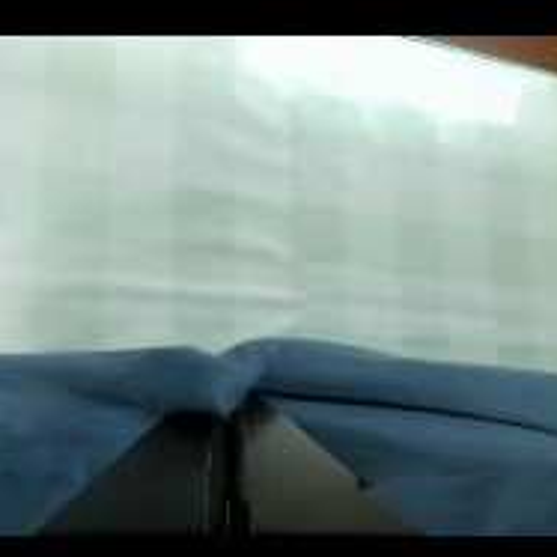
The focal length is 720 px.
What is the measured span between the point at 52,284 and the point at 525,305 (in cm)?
32.6

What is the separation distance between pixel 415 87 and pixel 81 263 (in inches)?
10.67

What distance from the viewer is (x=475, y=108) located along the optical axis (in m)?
0.533

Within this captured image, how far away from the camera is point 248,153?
17.50 inches

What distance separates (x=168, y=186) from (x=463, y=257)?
8.33 inches

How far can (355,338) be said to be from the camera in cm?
44.9

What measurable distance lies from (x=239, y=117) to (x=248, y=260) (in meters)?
0.091

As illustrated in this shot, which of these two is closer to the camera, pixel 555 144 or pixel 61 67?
pixel 61 67

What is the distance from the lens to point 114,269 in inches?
15.45

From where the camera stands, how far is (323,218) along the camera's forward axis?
0.458 meters

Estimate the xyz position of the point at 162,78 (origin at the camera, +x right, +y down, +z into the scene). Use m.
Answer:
(-0.070, -0.120, 0.430)

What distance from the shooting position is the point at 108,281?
0.390 m

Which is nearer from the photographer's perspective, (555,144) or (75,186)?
(75,186)

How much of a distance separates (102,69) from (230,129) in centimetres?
8.3

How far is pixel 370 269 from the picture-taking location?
0.465m

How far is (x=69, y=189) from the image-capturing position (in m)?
0.391

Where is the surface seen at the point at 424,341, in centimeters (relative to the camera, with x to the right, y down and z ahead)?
(9.5, 4.1, 47.1)

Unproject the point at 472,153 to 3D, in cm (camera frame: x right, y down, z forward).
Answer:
(13.8, -8.9, 52.2)

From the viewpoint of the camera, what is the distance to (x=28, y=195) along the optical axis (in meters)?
0.381

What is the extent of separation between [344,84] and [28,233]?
0.234m
